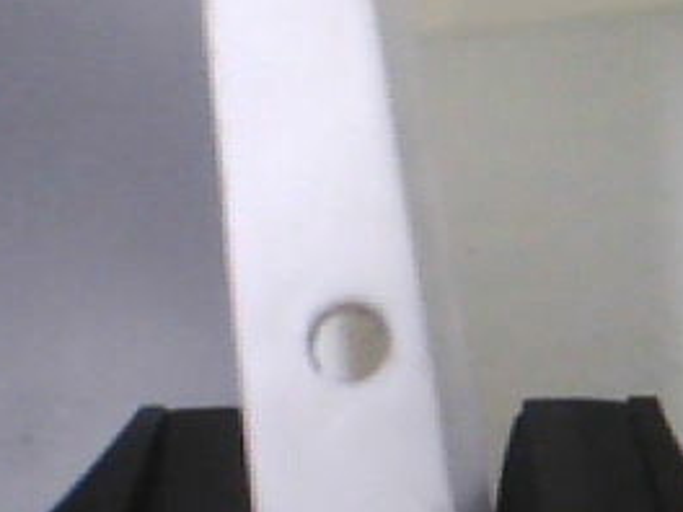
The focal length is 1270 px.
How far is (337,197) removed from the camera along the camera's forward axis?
0.317 ft

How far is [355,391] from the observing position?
9.2cm

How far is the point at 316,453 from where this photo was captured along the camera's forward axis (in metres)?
0.091

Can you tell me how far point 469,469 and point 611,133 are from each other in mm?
238

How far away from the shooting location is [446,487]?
9.0 cm

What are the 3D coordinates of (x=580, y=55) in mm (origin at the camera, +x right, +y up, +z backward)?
(62, 52, -326)

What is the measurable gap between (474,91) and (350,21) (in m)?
0.228

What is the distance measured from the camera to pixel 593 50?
326mm

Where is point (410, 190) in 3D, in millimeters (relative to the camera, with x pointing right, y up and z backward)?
(5, 5, -97)

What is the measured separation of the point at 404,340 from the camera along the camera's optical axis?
9.3 cm

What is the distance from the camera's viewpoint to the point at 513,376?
30.5cm

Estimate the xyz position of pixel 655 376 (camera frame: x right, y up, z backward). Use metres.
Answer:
(0.075, -0.028, -0.303)

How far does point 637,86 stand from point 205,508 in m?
0.249

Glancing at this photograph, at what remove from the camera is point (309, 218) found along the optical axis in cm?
9.6

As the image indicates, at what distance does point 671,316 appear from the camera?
1.007 ft
